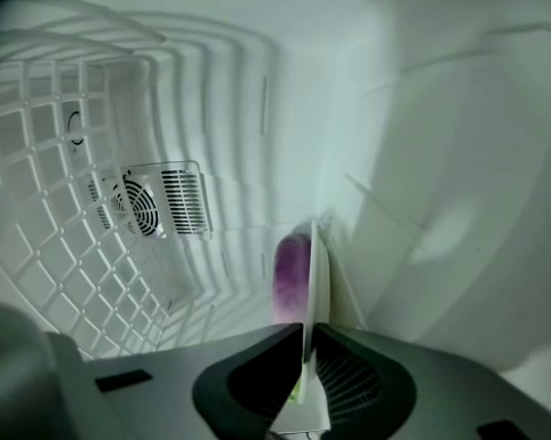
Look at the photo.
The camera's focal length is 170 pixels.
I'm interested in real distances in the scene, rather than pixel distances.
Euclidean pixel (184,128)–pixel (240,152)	6.9 cm
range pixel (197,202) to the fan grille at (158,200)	5.3 cm
